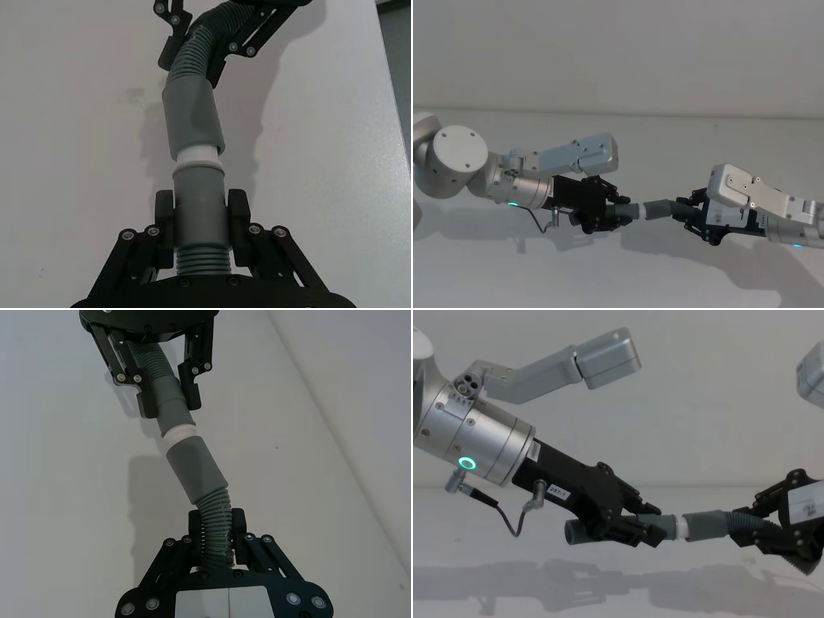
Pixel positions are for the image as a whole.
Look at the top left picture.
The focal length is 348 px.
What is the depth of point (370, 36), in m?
0.291
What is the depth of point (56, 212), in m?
0.281
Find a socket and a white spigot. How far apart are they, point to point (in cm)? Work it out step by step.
Socket: pixel (193, 113), depth ≈ 17.1 cm
White spigot: pixel (198, 158), depth ≈ 16.5 cm
Offset in the image plane ≈ 2.2 cm
Depth offset = 17.1 - 16.5 = 0.6 cm
Straight-line distance = sqrt(offset in the image plane^2 + depth offset^2) = sqrt(2.2^2 + 0.6^2) = 2.3 cm
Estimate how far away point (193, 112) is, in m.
0.172
